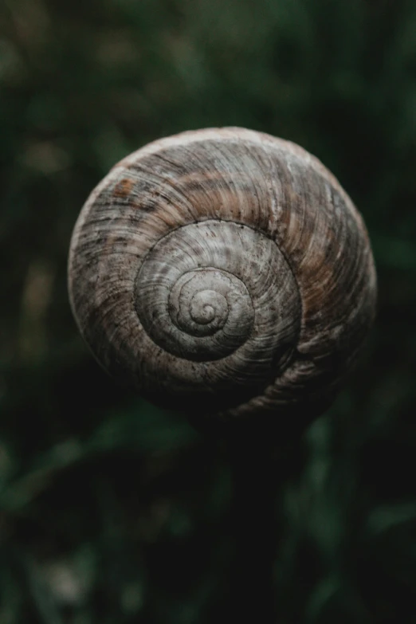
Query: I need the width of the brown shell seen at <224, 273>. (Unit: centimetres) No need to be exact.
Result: ~4cm
